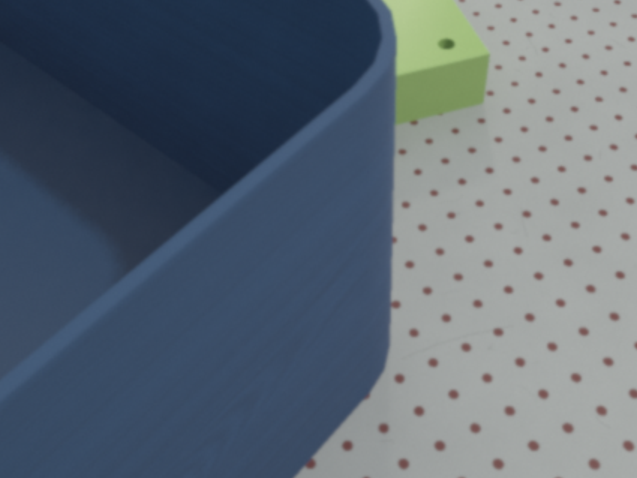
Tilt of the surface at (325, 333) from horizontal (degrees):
90°
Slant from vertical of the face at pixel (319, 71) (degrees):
0°
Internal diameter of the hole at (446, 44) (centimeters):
0.7 centimetres
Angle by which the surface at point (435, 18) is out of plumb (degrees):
90°
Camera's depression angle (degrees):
52°
